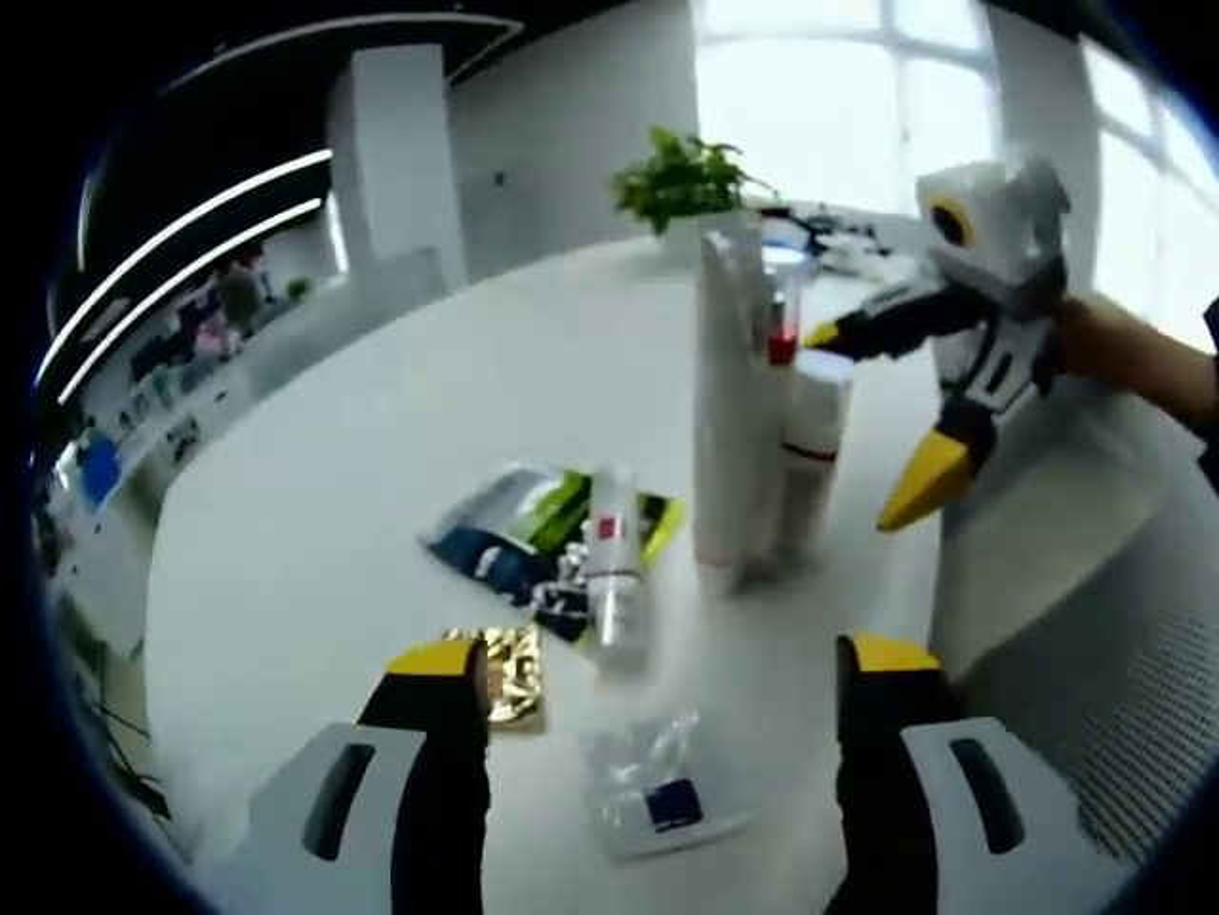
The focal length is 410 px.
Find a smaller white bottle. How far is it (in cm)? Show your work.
Position in the image: (616, 553)
Edge pixels: (585, 573), (642, 567)
Size in the image = sqrt((642 - 585)**2 + (573 - 567)**2) = 57 px
Actual size ~ 2.9 cm
Depth = focal length * actual size / size in the image = 410 * 2.9 / 57 = 20.9 cm
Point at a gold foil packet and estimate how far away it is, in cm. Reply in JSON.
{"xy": [515, 649], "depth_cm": 19.5}
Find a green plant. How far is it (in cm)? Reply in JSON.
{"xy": [692, 176], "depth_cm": 78.6}
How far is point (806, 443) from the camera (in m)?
0.176
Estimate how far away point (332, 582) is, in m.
0.229
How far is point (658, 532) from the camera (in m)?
0.252
